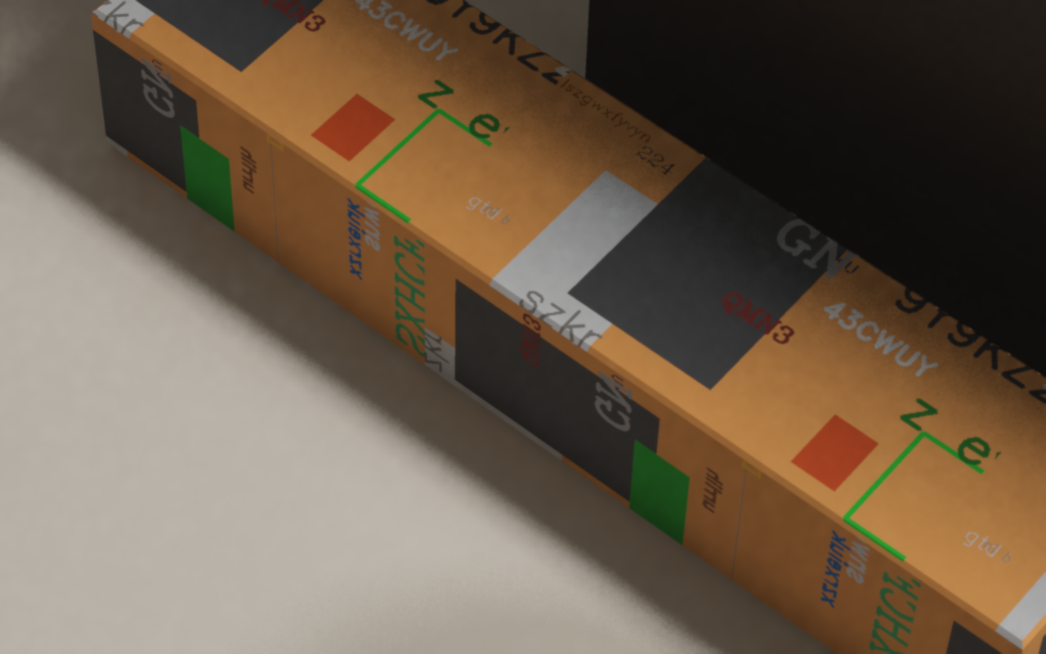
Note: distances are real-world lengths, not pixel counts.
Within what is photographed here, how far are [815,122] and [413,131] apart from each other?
0.220 ft

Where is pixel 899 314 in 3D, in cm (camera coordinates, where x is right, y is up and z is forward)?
(6.0, 0.2, 56.0)

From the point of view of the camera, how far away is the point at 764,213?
1.874 ft

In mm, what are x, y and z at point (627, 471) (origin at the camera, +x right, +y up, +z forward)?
(17, -23, 573)

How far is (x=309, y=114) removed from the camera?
0.581 metres

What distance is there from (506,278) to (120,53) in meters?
0.083

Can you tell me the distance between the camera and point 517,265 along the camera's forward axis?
0.564 m

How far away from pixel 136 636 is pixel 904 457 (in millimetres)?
126

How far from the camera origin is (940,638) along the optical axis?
21.26 inches

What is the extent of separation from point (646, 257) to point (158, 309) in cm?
9.0

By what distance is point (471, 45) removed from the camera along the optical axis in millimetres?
590

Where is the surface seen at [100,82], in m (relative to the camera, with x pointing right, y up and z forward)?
(-0.073, 0.042, 0.609)

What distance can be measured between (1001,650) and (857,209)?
9.6cm

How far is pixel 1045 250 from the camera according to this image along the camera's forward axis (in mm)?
571

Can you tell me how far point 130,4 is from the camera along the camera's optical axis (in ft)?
1.949

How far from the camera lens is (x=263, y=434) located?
0.589m

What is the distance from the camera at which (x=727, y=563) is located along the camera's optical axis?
1.871ft

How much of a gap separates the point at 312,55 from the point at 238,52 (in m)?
0.012
